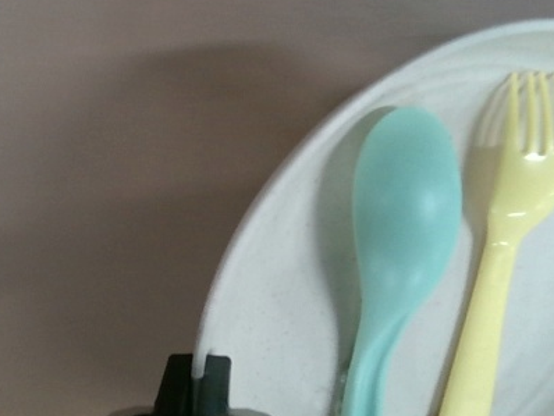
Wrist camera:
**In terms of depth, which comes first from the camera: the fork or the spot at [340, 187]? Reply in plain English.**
Between the spot at [340, 187] and the fork, the nearer to the camera turns out to be the spot at [340, 187].

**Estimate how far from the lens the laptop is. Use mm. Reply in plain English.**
I don't see any laptop in this image.

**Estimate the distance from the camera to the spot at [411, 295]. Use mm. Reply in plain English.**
Seen from the camera, the spot at [411, 295] lies at a depth of 167 mm.

